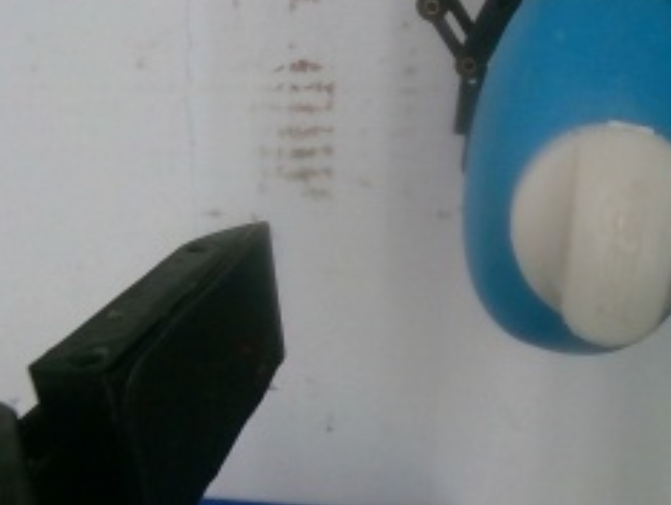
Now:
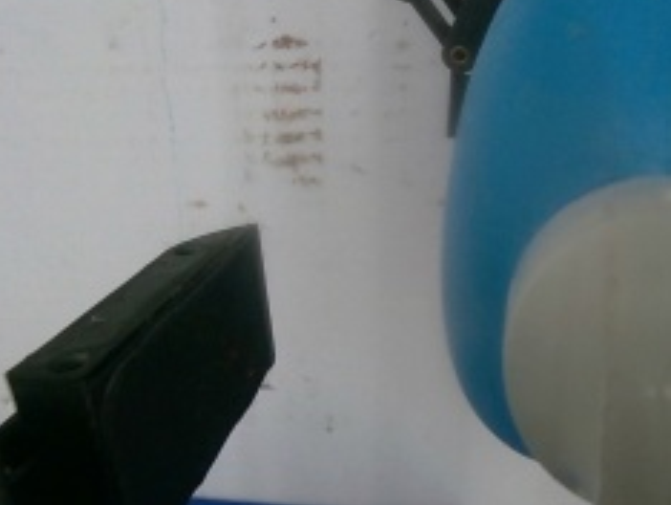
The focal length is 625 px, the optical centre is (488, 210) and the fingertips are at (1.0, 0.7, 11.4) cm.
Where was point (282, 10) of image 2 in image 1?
[300, 37]
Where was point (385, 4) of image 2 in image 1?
[395, 34]
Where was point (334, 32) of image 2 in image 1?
[347, 58]
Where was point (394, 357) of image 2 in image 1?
[394, 359]
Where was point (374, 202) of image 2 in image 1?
[379, 213]
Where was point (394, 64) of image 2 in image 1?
[401, 88]
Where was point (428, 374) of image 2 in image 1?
[425, 375]
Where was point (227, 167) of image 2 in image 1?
[243, 180]
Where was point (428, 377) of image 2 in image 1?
[425, 378]
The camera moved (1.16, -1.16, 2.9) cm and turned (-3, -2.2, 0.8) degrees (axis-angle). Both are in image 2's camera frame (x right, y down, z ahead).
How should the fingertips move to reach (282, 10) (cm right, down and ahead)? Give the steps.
Same point in image 1: (300, 37)
Lens distortion: small
Without the rotation = (300, 37) rotated by (3, 2.2, -0.8) degrees = (321, 6)
Disparity in x = 321 - 282 = 39 px
Pixels from centre = 321 - 488 = -167 px
Depth = (focal length * move right - pixels from centre * move ahead) / disparity = (625 * 1.16 - (-167) * 2.9) / 39 = (725 - (-484.3)) / 39 = 1209.3 / 39 = 31.0 cm
Right of the camera = (x - centre x) * depth / focal length = (282 - 488) * 31.0 / 625 = -10.2 cm
Down from the camera = (y - centre y) * depth / focal length = (10 - 210) * 31.0 / 625 = -9.9 cm
Offset = (right, down, depth) - fingertips = (-10.2, -9.9, 31.0) - (1.0, 0.7, 11.4) = (-11.2, -10.6, 19.6) cm
Between the fingers? no
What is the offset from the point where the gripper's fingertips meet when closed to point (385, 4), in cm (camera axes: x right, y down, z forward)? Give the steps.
Same point in image 1: (395, 34)
Lens distortion: small
Without the rotation = (395, 34) rotated by (3, 2.2, -0.8) degrees = (415, 0)
Disparity in x = 415 - 385 = 30 px
Pixels from centre = 415 - 488 = -73 px
Depth = (focal length * move right - pixels from centre * move ahead) / disparity = (625 * 1.16 - (-73) * 2.9) / 30 = (725 - (-211.7)) / 30 = 936.7 / 30 = 31.2 cm
Right of the camera = (x - centre x) * depth / focal length = (385 - 488) * 31.2 / 625 = -5.1 cm
Down from the camera = (y - centre y) * depth / focal length = (4 - 210) * 31.2 / 625 = -10.3 cm
Offset = (right, down, depth) - fingertips = (-5.1, -10.3, 31.2) - (1.0, 0.7, 11.4) = (-6.1, -11.0, 19.8) cm
Between the fingers? no
